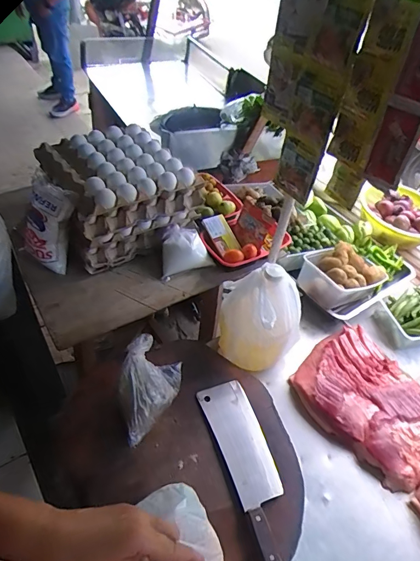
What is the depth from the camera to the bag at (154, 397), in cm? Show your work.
Edges: (140, 334), (139, 442)
Actual size parallel to the image plane ≈ 19.4 cm
Size in the image = √((140 − 139)² + (442 − 334)²) = 108 px
Focal length ≈ 390 px
Depth = focal length × actual size ÷ size in the image = 390 × 19.4 ÷ 108 = 70.1 cm
